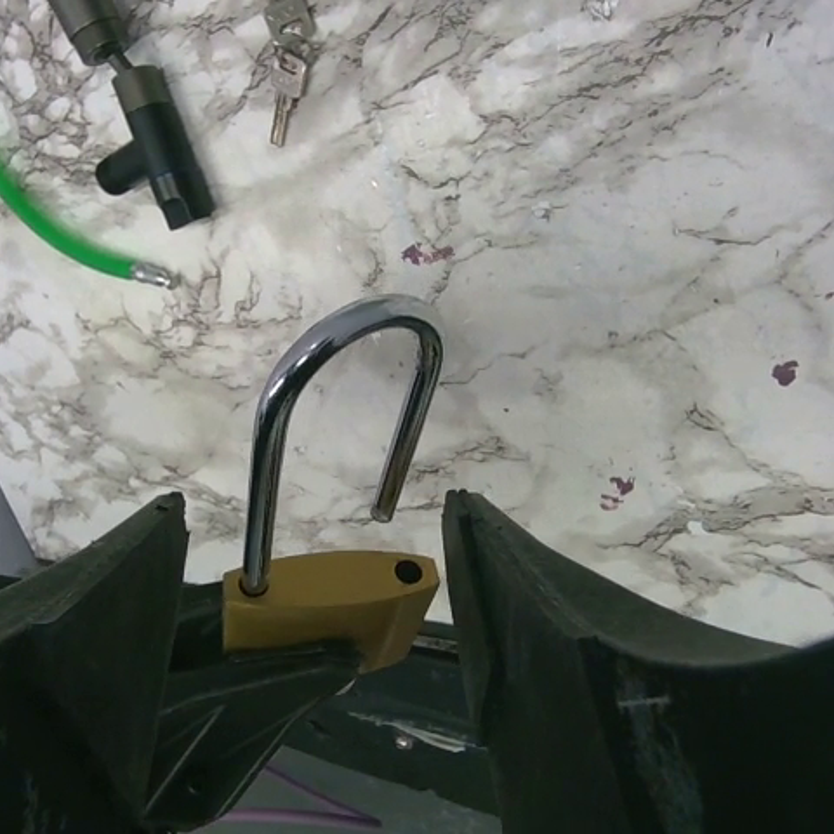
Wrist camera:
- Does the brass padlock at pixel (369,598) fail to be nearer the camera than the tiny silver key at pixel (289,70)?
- No
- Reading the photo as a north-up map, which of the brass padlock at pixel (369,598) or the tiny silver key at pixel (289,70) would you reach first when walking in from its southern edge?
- The brass padlock
